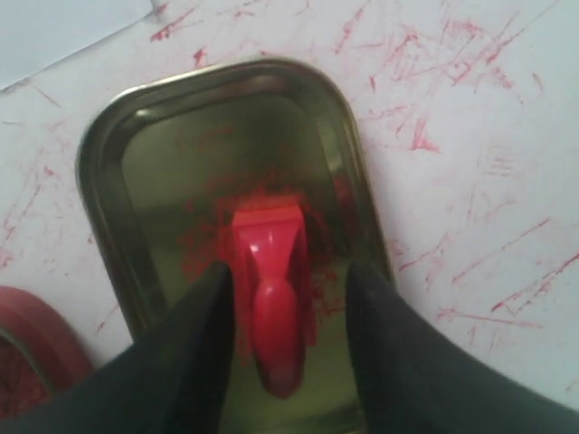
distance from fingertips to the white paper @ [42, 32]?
~11 cm

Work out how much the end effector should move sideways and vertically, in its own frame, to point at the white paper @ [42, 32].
7 cm left, then 7 cm up

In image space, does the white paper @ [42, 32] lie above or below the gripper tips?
above

